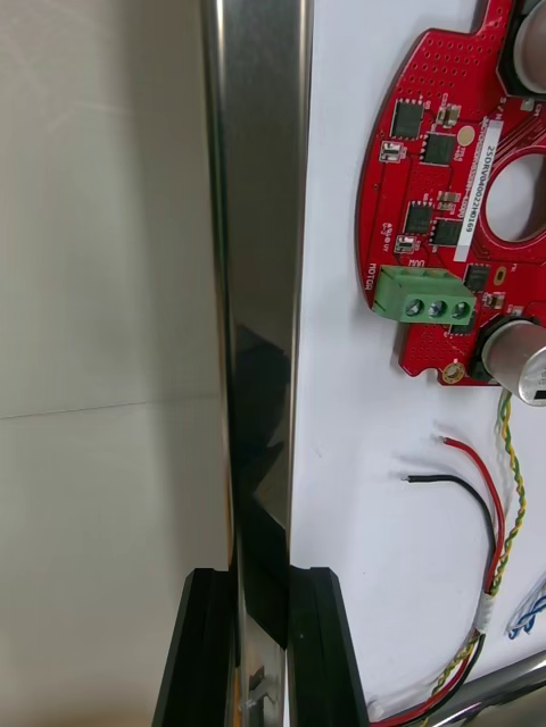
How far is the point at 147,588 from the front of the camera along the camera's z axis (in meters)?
0.16

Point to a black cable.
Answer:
(435, 478)

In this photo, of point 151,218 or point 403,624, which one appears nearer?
point 151,218

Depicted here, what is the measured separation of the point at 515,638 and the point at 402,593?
0.10 m

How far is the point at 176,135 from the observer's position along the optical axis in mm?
99

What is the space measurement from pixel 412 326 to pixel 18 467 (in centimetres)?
12.1

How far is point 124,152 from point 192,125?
1.6 centimetres

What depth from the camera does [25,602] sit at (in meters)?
0.15

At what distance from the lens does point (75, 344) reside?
4.52 inches

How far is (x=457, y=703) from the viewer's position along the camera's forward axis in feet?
0.88

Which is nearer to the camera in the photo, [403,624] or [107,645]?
[107,645]

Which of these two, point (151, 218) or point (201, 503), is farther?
point (201, 503)

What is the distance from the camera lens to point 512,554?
8.20 inches

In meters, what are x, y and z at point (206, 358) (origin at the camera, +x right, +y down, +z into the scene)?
(-0.016, -0.001, 0.125)

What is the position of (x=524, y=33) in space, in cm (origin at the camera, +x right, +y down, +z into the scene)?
(5.8, -7.3, 9.9)

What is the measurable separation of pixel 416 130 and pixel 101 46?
0.07m

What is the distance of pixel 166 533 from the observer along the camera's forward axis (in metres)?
0.15

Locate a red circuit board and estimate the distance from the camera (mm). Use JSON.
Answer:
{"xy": [437, 193], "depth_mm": 117}

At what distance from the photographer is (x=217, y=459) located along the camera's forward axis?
5.57 inches
